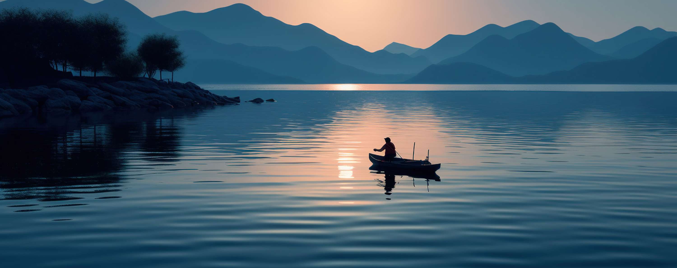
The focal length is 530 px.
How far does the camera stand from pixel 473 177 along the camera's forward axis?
22438 millimetres

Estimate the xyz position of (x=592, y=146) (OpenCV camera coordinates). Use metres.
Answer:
(16.22, 0.81, 34.00)

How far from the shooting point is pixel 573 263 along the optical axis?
441 inches

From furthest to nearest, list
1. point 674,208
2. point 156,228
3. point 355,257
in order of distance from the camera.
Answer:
point 674,208 > point 156,228 > point 355,257

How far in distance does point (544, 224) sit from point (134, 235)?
1067cm

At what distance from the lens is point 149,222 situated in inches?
563

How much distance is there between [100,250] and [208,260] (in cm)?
268

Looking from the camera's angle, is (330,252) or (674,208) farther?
(674,208)

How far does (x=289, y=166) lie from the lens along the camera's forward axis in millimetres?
25250

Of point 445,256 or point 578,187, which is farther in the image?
point 578,187

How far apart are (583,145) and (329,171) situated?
781 inches

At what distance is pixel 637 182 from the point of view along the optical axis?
21.2m

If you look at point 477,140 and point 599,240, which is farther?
point 477,140

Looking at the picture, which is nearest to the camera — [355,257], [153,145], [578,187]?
[355,257]

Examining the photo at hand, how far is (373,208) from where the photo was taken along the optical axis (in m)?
16.3

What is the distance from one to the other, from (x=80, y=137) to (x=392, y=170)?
24.8 meters

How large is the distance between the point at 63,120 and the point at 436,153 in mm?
41248

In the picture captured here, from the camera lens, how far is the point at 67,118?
5725cm

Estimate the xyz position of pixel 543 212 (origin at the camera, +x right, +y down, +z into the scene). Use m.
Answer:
(6.09, 2.34, 15.83)

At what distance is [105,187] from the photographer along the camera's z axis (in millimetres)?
19609

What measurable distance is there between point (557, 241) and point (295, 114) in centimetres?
6213

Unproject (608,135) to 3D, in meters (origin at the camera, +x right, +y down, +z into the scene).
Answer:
(21.09, 0.13, 41.62)

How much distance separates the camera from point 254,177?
22047 millimetres
